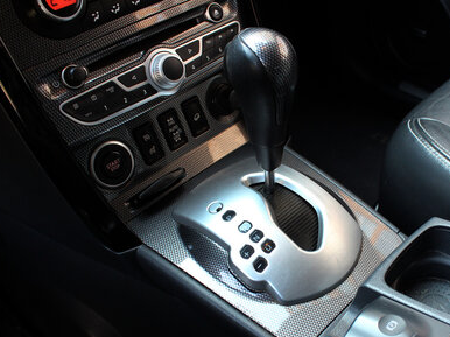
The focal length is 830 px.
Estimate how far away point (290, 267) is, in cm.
67.1
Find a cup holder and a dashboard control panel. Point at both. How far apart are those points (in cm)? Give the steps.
Cup holder: pixel (449, 271), depth ≈ 69.1 cm
Dashboard control panel: pixel (148, 78), depth ≈ 68.2 cm
Gap in the image plane ≈ 29.6 cm
Depth gap = 69.1 - 68.2 = 0.9 cm
Straight-line distance = √(gap in the image plane² + depth gap²) = √(29.6² + 0.9²) = 29.6 cm
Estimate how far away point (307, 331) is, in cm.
66.2
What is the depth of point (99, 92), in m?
0.659
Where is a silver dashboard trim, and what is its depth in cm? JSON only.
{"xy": [148, 77], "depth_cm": 68.1}
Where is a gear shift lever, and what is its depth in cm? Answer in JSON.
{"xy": [264, 91], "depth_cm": 60.3}
